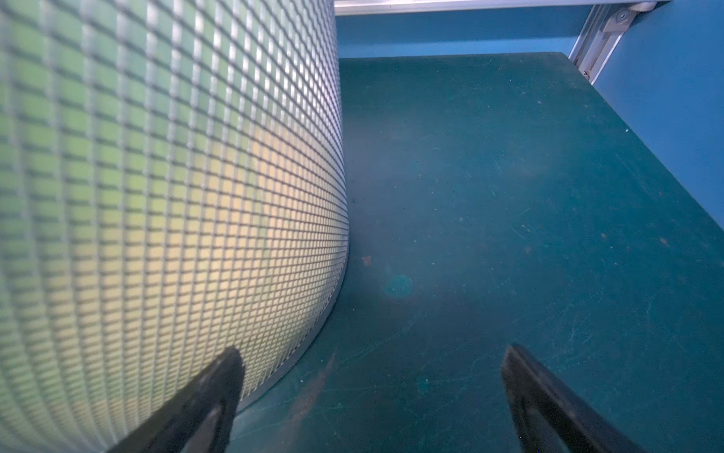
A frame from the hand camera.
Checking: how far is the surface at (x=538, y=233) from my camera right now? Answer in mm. 210 mm
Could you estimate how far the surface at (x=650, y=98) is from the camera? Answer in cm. 30.6 cm
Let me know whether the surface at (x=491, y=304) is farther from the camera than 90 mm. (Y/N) Y
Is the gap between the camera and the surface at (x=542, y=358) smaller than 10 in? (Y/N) Y
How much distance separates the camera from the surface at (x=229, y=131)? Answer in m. 0.071 m
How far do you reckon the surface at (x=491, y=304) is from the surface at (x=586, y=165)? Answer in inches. 6.9 in
